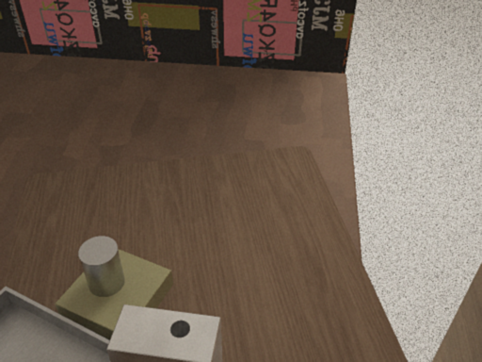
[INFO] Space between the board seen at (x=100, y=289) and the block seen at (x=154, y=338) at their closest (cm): 1 centimetre
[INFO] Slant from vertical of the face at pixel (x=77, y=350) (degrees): 90 deg
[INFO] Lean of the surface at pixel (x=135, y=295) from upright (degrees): 90 deg
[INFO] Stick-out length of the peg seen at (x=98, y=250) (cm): 4 centimetres
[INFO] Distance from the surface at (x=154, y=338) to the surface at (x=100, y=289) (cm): 10 centimetres
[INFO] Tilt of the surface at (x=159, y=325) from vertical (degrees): 90 deg
